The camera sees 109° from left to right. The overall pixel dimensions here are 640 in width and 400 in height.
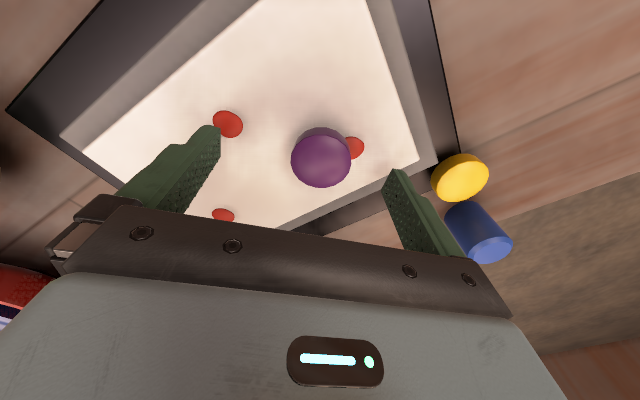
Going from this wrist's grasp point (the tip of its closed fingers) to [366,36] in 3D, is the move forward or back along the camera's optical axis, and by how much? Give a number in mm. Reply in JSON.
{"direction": "back", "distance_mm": 30}

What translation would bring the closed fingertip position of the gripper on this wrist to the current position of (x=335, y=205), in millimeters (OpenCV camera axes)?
(21, 30, 51)

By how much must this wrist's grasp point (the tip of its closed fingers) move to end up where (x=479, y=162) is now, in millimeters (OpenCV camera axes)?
(126, -3, 20)

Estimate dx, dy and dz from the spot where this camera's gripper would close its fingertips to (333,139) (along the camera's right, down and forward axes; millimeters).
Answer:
(15, -12, -13)

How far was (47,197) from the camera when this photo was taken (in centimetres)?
20.0

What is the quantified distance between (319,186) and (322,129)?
3.8 cm

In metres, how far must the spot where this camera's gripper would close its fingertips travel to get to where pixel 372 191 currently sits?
0.07

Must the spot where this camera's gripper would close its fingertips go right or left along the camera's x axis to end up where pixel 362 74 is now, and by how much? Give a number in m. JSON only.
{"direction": "right", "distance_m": 0.032}

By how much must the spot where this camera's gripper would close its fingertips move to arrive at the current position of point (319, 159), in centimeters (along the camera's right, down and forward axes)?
(0.7, -0.1, -0.7)

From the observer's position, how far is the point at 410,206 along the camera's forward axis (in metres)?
0.13

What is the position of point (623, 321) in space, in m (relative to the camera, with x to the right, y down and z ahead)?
(3.169, 1.269, 2.388)

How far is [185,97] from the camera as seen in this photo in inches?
5.35

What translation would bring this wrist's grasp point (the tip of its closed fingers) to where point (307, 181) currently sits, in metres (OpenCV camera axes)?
(-0.001, 0.012, 0.005)

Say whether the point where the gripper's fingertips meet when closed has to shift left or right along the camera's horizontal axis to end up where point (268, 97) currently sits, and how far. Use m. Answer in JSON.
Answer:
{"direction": "left", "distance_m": 0.024}

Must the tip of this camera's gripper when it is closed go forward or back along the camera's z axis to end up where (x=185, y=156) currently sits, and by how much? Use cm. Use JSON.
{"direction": "back", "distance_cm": 4.8}

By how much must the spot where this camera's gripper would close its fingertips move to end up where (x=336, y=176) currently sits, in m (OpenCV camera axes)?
(0.018, 0.009, 0.001)

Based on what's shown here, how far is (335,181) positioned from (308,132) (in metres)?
0.04

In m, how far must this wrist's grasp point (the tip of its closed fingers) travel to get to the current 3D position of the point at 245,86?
0.06

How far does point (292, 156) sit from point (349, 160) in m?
0.04

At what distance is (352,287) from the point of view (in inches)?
2.29
